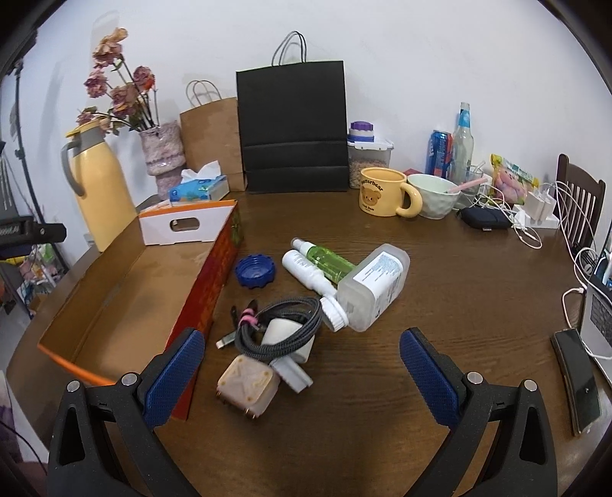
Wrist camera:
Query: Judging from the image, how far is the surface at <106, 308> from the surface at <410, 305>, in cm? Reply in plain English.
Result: Measured point to point, the surface at <106, 308> and the surface at <410, 305> are 45.2 cm apart.
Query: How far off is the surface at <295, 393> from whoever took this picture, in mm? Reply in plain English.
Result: The surface at <295, 393> is at a depth of 192 mm.
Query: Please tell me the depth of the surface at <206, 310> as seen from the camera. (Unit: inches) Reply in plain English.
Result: Measured from the camera, the surface at <206, 310> is 9.6 in away.
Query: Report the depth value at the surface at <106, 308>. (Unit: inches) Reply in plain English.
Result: The estimated depth of the surface at <106, 308> from the camera is 11.0 in.
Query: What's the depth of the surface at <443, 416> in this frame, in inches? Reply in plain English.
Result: The z-distance from the camera to the surface at <443, 416> is 2.3 in.
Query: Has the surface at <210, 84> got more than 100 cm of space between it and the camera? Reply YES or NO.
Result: NO
